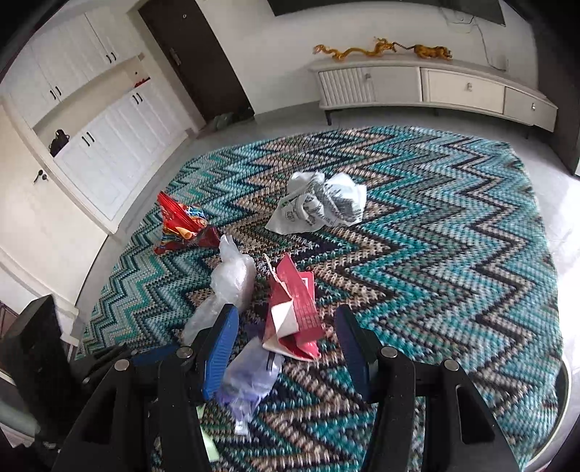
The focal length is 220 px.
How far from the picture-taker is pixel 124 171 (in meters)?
1.558

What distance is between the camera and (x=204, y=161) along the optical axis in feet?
1.230

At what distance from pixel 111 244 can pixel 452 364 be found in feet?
6.901

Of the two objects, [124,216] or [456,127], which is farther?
[124,216]

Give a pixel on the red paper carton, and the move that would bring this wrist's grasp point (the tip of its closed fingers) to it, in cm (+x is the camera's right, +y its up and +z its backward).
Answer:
(293, 316), offset (0.3, -0.1, 0.1)

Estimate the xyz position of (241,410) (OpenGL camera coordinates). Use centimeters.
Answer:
(-2.8, -9.8, -11.2)

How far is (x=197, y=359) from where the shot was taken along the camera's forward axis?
75mm

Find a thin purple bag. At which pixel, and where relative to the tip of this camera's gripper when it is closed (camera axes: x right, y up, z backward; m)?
[250,381], offset (-0.023, -0.041, 0.010)

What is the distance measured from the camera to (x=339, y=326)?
109 mm

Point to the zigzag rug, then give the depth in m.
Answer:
(435, 254), 0.147 m

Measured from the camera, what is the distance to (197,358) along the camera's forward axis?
0.075 meters

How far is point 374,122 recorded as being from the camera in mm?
1086

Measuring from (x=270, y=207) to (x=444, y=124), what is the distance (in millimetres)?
1370

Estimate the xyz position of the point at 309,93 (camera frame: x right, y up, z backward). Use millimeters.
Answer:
(162, 1132, -1292)

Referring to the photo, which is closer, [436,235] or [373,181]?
[436,235]

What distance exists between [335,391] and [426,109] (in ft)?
5.304

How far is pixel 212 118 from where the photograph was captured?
2165 millimetres

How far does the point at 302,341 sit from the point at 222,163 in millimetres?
310

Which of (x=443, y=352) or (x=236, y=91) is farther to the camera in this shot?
(x=236, y=91)

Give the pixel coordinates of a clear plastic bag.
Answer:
(232, 283)

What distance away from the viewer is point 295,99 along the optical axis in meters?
1.363

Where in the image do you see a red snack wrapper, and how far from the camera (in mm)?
[181, 228], 206 mm
